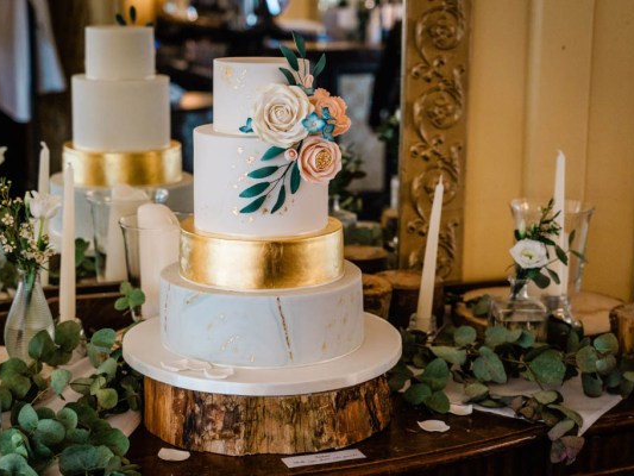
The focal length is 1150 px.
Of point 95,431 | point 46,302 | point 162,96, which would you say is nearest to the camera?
point 95,431

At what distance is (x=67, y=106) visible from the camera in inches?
102

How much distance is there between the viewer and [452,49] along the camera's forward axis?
2.44m

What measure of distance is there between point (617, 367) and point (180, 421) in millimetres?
795

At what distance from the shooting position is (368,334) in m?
1.97

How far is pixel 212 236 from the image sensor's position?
1813 mm

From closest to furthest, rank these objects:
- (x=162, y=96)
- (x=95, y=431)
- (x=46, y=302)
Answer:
1. (x=95, y=431)
2. (x=46, y=302)
3. (x=162, y=96)

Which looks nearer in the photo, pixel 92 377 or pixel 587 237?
pixel 92 377

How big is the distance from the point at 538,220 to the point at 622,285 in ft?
1.61

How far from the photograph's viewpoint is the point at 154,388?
1.83 metres

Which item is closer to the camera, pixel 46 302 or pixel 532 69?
pixel 46 302

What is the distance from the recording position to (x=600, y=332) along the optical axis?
2.32m

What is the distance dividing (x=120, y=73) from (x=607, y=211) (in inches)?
45.2

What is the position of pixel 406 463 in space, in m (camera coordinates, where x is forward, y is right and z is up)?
(1.79, 0.14, -0.35)

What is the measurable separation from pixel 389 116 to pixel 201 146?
2.58 feet

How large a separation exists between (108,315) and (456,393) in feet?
2.37

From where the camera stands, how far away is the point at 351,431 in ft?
5.97

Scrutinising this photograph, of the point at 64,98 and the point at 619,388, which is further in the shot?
the point at 64,98

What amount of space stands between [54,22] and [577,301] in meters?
1.32

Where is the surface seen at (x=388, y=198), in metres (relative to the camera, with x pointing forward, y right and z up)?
(2.55, 0.16, 0.09)

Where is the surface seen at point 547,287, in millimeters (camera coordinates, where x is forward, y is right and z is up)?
(2275, 458, -98)

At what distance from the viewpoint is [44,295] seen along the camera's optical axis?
220 centimetres

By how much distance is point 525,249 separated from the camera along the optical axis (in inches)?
83.2
